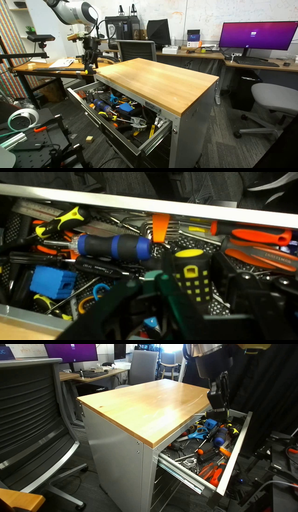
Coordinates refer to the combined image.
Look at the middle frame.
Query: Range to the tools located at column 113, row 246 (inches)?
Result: Estimated at 12.8 inches.
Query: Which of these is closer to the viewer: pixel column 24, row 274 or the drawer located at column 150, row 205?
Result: It looks like the drawer located at column 150, row 205 is nearer.
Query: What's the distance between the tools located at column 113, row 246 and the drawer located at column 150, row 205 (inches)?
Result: Around 3.2 inches, point to point.
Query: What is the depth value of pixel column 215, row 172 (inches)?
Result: Close to 44.5 inches.
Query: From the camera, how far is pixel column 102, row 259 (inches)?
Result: 13.9 inches, roughly.
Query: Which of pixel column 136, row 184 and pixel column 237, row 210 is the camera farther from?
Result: My answer is pixel column 136, row 184.
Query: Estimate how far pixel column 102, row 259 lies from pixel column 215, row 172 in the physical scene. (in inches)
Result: Around 39.3 inches.
